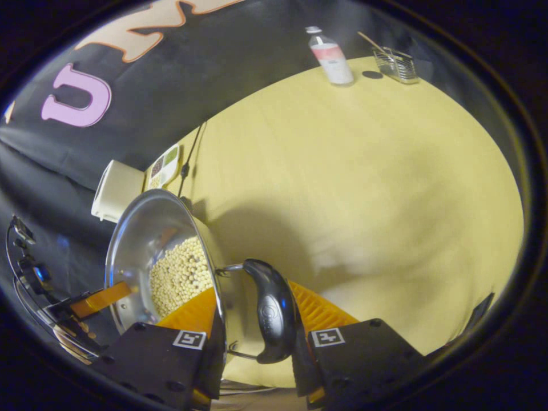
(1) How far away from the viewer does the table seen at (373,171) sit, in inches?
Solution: 6.9 in
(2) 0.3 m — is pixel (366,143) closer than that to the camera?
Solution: Yes
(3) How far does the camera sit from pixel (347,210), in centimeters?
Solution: 17.5 cm
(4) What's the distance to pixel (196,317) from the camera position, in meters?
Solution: 0.081 m
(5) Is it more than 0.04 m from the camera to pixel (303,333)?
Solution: Yes
